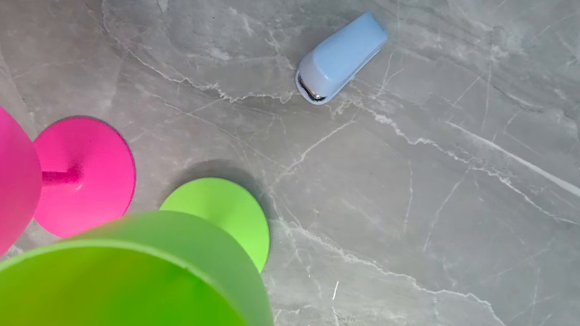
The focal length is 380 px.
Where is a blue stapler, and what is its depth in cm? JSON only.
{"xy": [342, 54], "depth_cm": 21.9}
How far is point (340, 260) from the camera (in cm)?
25.1
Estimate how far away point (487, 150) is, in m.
0.254
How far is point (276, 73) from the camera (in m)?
0.255
